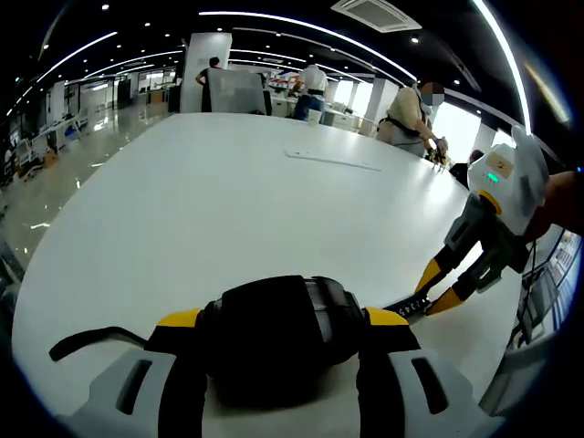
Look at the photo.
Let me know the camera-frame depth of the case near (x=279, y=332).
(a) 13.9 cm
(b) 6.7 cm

(b) 6.7 cm

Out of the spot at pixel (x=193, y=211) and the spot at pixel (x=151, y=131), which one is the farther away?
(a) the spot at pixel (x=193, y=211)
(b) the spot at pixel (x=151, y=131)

(b) the spot at pixel (x=151, y=131)

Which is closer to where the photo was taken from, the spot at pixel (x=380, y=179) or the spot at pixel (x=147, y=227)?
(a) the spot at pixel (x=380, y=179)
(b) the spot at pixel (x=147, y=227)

(b) the spot at pixel (x=147, y=227)

